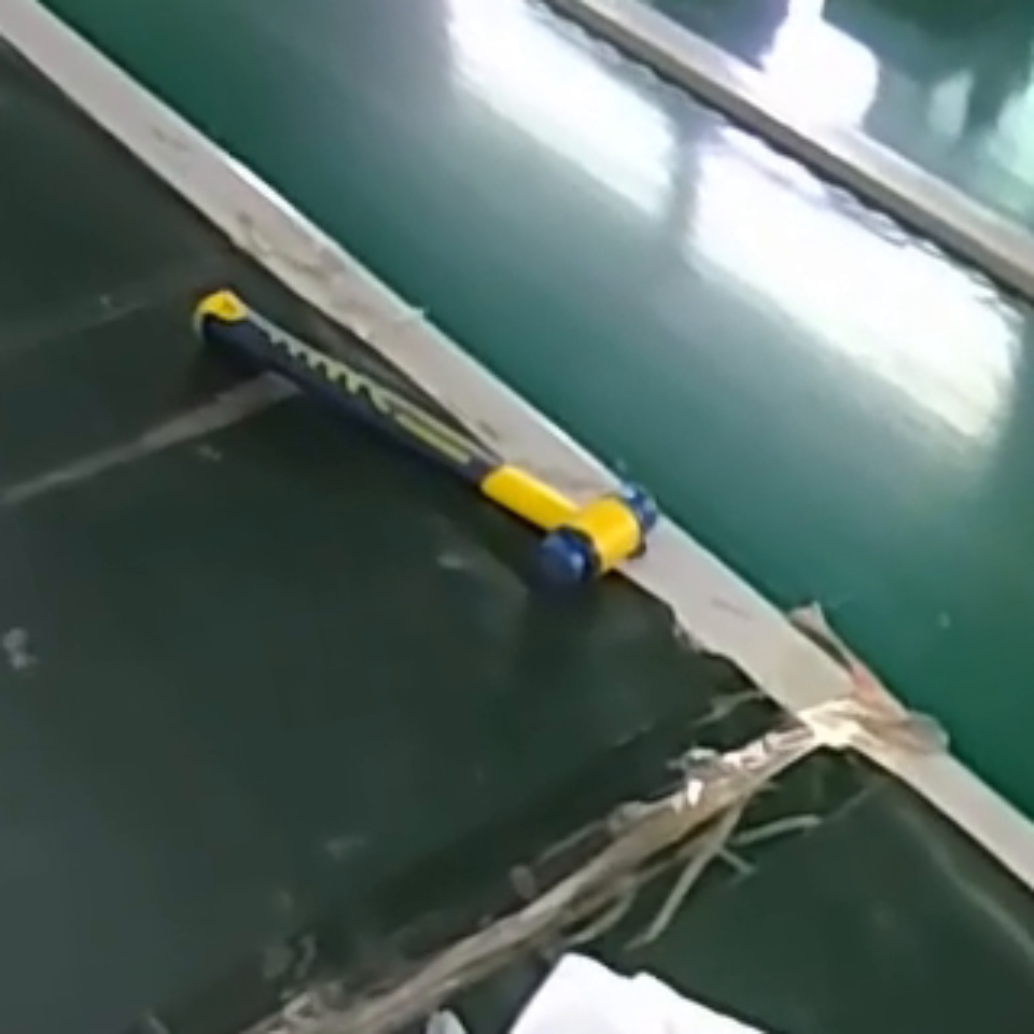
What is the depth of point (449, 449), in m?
0.790
